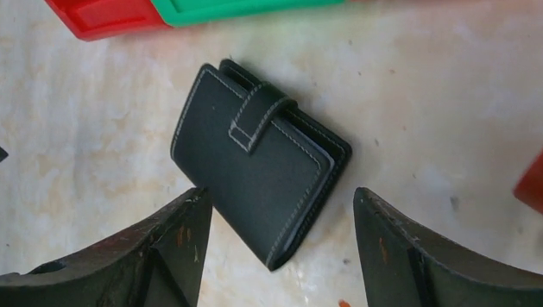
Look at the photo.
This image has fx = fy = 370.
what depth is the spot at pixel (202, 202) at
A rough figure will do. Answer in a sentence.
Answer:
It's about 0.14 meters away.
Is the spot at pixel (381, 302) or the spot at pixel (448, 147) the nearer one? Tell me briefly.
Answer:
The spot at pixel (381, 302), by the look of it.
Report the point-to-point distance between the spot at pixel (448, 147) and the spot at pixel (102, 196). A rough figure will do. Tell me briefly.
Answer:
Roughly 0.28 meters in a straight line.
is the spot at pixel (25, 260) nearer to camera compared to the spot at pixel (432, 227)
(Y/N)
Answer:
N.
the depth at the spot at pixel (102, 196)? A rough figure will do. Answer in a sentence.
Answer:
I'd say 0.33 meters.
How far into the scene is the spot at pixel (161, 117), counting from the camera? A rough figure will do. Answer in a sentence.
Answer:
It's roughly 0.28 meters from the lens.
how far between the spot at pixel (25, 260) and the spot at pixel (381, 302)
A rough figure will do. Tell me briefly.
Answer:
roughly 0.44 meters
